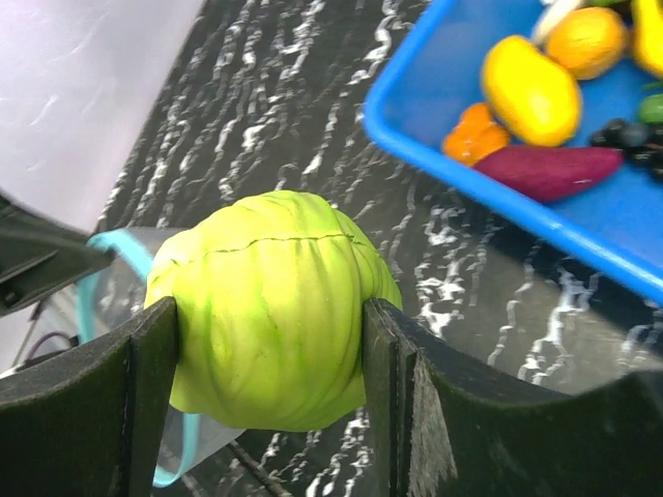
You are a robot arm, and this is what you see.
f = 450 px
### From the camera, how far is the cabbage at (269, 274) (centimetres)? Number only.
12.7

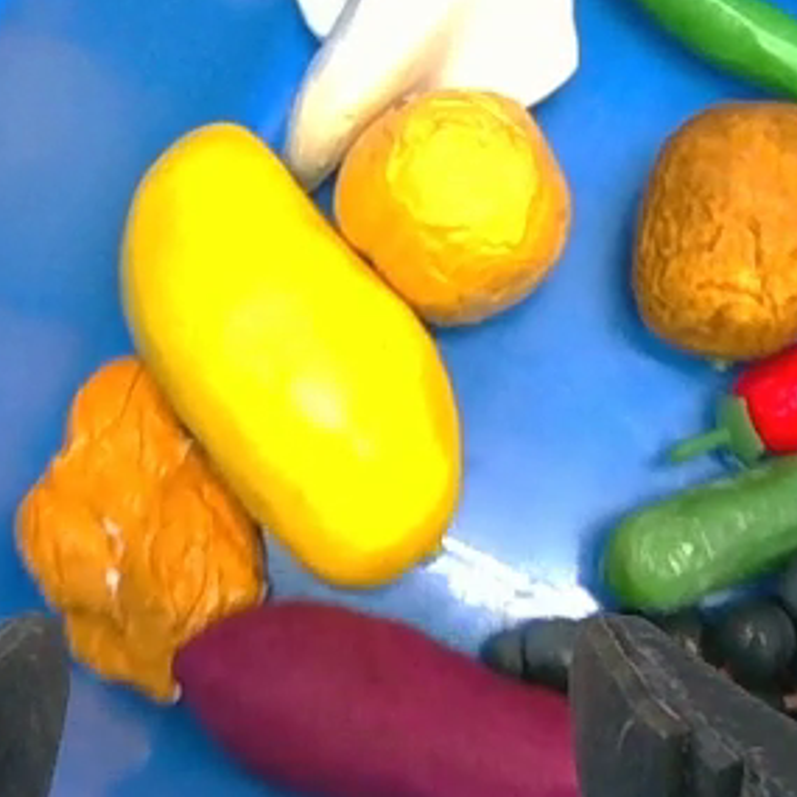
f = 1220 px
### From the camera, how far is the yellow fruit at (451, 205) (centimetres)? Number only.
28.5

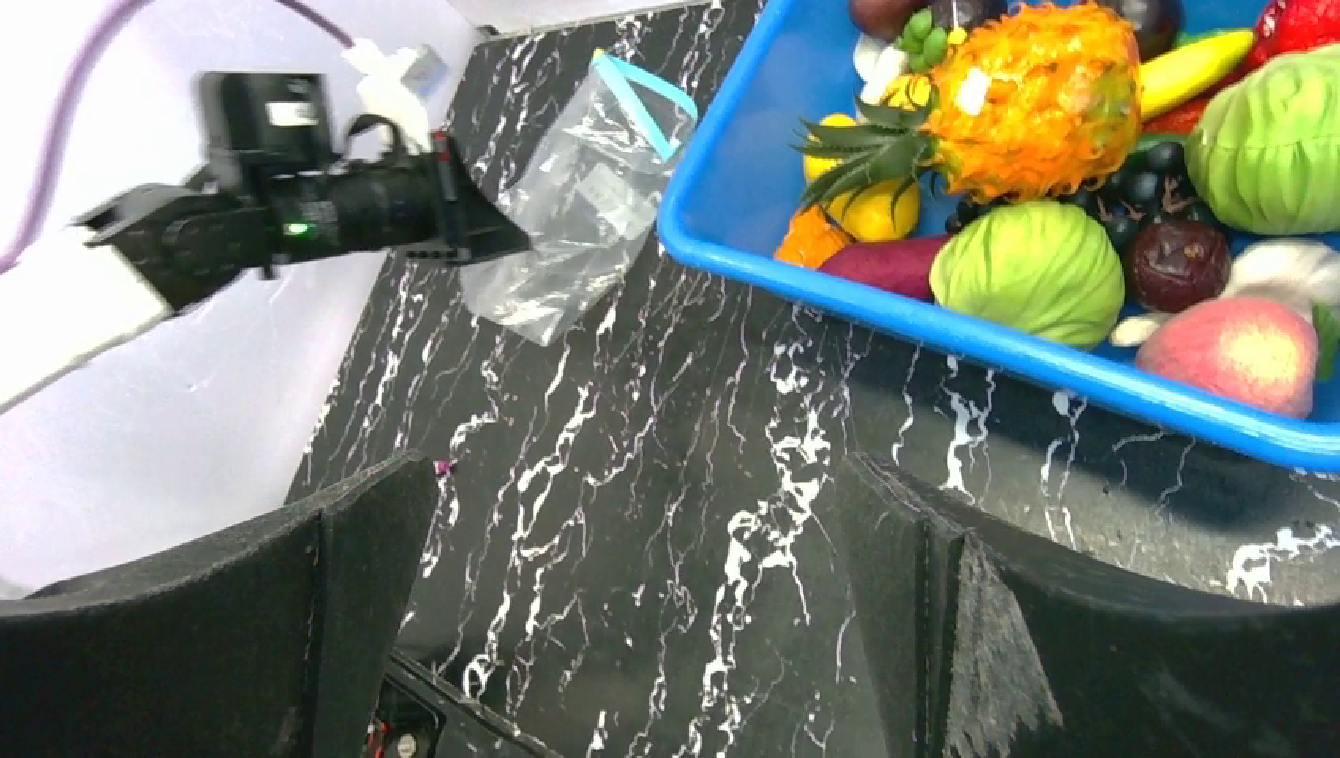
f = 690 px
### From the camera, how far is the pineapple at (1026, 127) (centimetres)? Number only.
33.8

